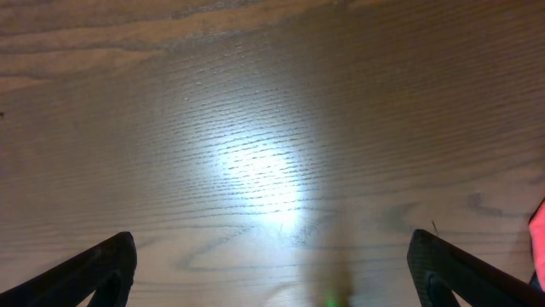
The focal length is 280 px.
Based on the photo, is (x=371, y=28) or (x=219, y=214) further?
(x=219, y=214)

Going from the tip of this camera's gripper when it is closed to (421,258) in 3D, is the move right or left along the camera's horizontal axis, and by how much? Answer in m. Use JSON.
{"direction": "right", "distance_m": 0.047}

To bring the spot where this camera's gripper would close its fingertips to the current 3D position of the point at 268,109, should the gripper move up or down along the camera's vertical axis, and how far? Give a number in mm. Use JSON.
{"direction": "up", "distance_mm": 70}

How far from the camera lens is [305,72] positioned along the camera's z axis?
21.3 centimetres

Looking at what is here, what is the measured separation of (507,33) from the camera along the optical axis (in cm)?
19.5

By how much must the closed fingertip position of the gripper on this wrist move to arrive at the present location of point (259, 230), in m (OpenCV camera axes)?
(-0.011, 0.047, 0.195)

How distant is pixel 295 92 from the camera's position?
0.724 feet

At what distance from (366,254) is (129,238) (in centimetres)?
26.9

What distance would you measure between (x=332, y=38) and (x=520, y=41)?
0.441ft

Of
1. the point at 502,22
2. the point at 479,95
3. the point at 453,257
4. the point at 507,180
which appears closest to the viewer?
the point at 453,257

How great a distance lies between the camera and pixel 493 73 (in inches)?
8.17

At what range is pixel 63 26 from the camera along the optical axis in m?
0.205

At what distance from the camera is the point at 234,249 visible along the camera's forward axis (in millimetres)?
304

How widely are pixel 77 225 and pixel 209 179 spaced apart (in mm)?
164

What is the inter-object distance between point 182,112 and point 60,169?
14.2cm

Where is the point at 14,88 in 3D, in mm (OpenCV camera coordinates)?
(-213, -53, 228)

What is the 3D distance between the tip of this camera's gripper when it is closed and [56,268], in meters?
0.060

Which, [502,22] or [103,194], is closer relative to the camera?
[502,22]

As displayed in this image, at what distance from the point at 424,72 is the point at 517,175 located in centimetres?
13.8

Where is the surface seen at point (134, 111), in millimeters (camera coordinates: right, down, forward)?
(-115, -35, 234)

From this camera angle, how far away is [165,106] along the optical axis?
23.0cm

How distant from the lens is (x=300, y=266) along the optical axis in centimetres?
31.2

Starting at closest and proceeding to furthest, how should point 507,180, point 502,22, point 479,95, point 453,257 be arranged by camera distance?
point 453,257 < point 502,22 < point 479,95 < point 507,180

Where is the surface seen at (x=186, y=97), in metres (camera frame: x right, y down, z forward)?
(-0.069, -0.045, 0.226)

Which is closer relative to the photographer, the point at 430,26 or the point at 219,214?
the point at 430,26

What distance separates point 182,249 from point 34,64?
219 mm

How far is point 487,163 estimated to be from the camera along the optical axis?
0.795ft
